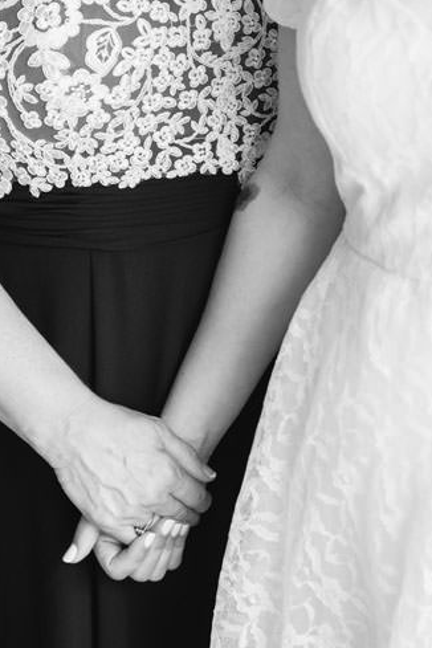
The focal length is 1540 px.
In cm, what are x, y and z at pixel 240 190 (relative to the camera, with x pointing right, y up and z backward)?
(3, 15, -170)

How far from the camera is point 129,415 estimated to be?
63.2 inches

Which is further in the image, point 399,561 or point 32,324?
point 32,324

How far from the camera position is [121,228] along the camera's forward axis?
5.46 feet

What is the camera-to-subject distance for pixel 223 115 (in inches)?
65.1

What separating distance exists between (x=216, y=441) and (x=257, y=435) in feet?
0.60

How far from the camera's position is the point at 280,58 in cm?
156

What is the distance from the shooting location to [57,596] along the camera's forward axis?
5.67 feet

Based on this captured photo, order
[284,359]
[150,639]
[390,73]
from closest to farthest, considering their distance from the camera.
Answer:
1. [390,73]
2. [284,359]
3. [150,639]

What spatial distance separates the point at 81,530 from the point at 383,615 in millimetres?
413

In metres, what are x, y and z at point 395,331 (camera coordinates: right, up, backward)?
(0.15, -0.01, -1.32)

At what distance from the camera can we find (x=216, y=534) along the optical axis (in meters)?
1.79

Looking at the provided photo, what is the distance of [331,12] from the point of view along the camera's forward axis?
1.30 meters

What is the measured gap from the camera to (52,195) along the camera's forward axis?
1643 millimetres

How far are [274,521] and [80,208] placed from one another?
1.33 feet

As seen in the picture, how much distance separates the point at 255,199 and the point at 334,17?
371mm

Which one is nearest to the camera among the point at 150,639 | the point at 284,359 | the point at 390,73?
the point at 390,73

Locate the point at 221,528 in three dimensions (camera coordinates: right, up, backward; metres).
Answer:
(0.01, -0.24, -1.79)

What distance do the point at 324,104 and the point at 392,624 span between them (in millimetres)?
449

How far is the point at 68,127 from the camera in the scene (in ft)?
5.22

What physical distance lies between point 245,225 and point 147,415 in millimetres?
229

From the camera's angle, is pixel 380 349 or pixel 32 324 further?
pixel 32 324
